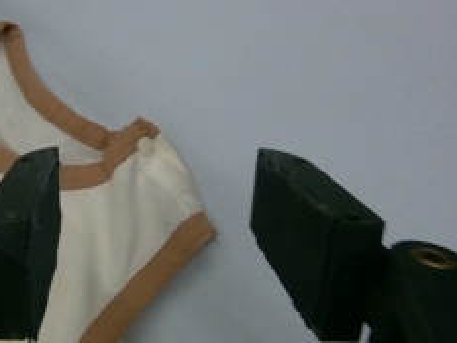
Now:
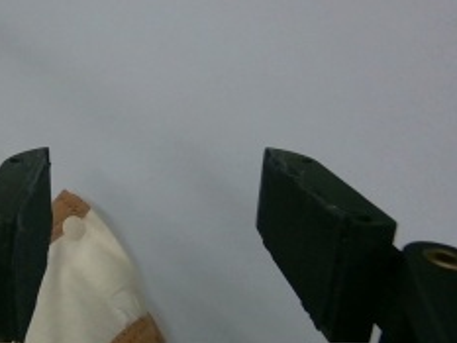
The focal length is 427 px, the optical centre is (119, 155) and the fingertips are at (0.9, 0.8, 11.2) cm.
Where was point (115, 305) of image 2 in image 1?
[181, 201]
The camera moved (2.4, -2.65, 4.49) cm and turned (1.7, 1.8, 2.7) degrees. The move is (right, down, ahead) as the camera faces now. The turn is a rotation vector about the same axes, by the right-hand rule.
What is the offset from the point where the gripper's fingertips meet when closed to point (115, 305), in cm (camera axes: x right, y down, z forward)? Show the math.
Match in image 1: (181, 201)
Lens distortion: small
Without the rotation = (181, 201) rotated by (-1.7, -1.8, -2.7) degrees = (170, 211)
Shift in y = 211 - 305 = -94 px
Pixels from centre = 211 - 155 = 56 px
Depth = (focal length · move down - pixels from centre · move ahead) / shift = (427 · (-2.65) - 56 · 4.49) / (-94) = (-1131.55 - 251.44) / (-94) = -1382.99 / (-94) = 14.7 cm
Right of the camera = (x - centre x) · depth / focal length = (115 - 119) · 14.7 / 427 = -0.1 cm
Down from the camera = (y - centre y) · depth / focal length = (305 - 155) · 14.7 / 427 = 5.2 cm
From the fingertips = (right, down, depth) - fingertips = (-0.1, 5.2, 14.7) - (0.9, 0.8, 11.2) = (-1.0, 4.4, 3.5) cm
Is that point where the fingertips would close? no
